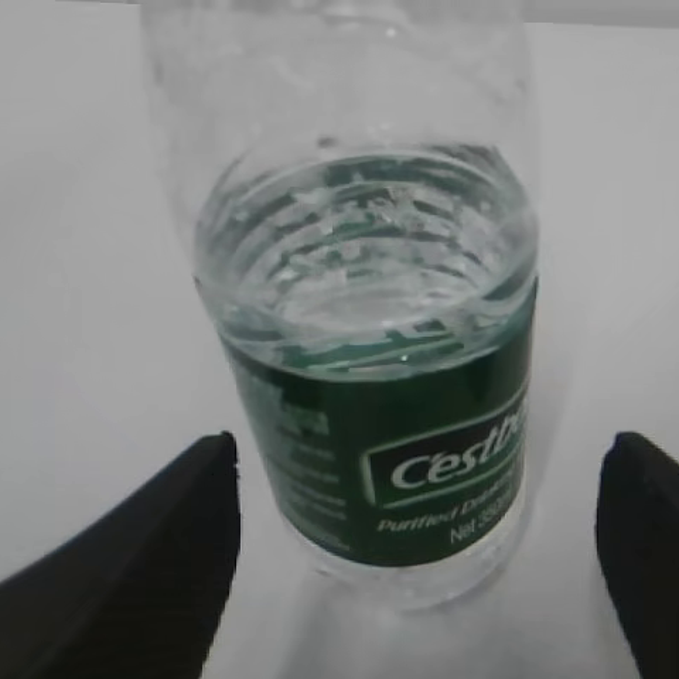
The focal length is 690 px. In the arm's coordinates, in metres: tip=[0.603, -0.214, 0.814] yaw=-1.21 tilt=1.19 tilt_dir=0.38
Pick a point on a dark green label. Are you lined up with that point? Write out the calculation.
Dark green label: pixel (393, 473)
Spot straight below the gripper: (413, 459)
Offset right in the picture: about -0.003 m
Offset up in the picture: about -0.002 m
Picture right, in the arm's axes = (cos(yaw), sin(yaw)) = (cos(-1.21), sin(-1.21)) = (0.353, -0.936)
Picture up, in the arm's axes = (-sin(yaw), cos(yaw)) = (0.936, 0.353)
Move = offset right * picture right + offset up * picture up = -0.003 * (0.353, -0.936) + (-0.002) * (0.936, 0.353) = (-0.003, 0.002) m
New position = tip + move = (0.603, -0.214) + (-0.003, 0.002) = (0.600, -0.212) m
Length of the move = sqrt((-0.003)^2 + 0.002^2) = 0.004 m
Lined up (within 0.02 m)? 0.004 < 0.02, so yes
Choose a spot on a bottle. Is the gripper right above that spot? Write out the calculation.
Bottle: pixel (340, 338)
Spot straight below the gripper: (413, 459)
Offset right in the picture: about -0.009 m
Offset up in the picture: about 0.004 m
Picture right, in the arm's axes = (cos(yaw), sin(yaw)) = (cos(-1.21), sin(-1.21)) = (0.353, -0.936)
Picture up, in the arm's axes = (-sin(yaw), cos(yaw)) = (0.936, 0.353)
Move = offset right * picture right + offset up * picture up = -0.009 * (0.353, -0.936) + 0.004 * (0.936, 0.353) = (0.001, 0.010) m
New position = tip + move = (0.603, -0.214) + (0.001, 0.010) = (0.604, -0.204) m
Length of the move = sqrt(0.001^2 + 0.010^2) = 0.010 m
Lined up (within 0.02 m)? 0.010 < 0.02, so yes
